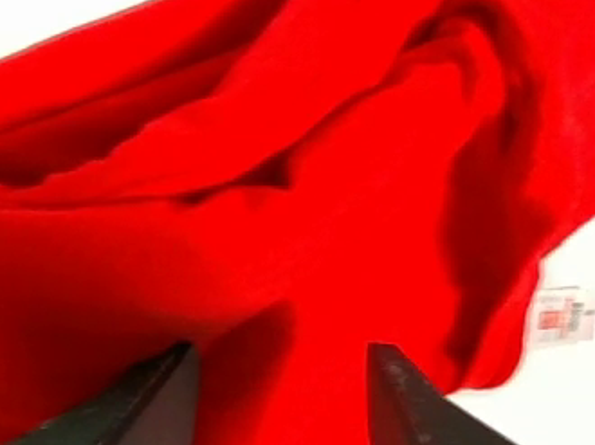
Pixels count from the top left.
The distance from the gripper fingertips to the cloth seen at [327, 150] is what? 4.5 centimetres
